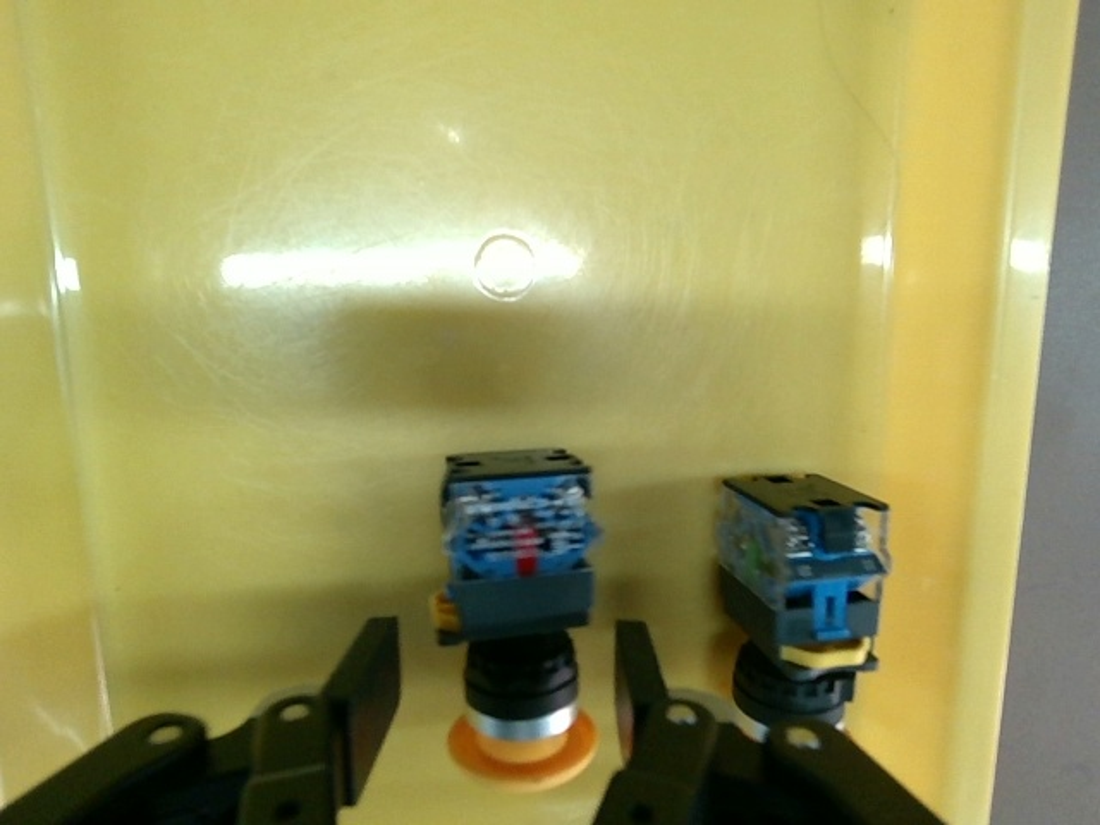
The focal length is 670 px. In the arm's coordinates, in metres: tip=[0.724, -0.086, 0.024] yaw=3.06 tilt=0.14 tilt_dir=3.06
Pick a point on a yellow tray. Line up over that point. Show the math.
Yellow tray: pixel (696, 241)
Going straight down, the gripper lands at: (510, 657)
Offset right in the picture ≈ 0.055 m
Offset up in the picture ≈ 0.104 m
Picture right, in the arm's axes = (cos(yaw), sin(yaw)) = (cos(3.06), sin(3.06)) = (-0.997, 0.082)
Picture up, in the arm's axes = (-sin(yaw), cos(yaw)) = (-0.082, -0.997)
Move = offset right × picture right + offset up × picture up = 0.055 × (-0.997, 0.082) + 0.104 × (-0.082, -0.997) = (-0.063, -0.099) m
Goal = tip + move = (0.724, -0.086) + (-0.063, -0.099) = (0.661, -0.185) m
Distance to move = √((-0.063)² + (-0.099)²) = 0.117 m
Lined up before moving (within 0.02 m)? 0.117 ≥ 0.02, so no
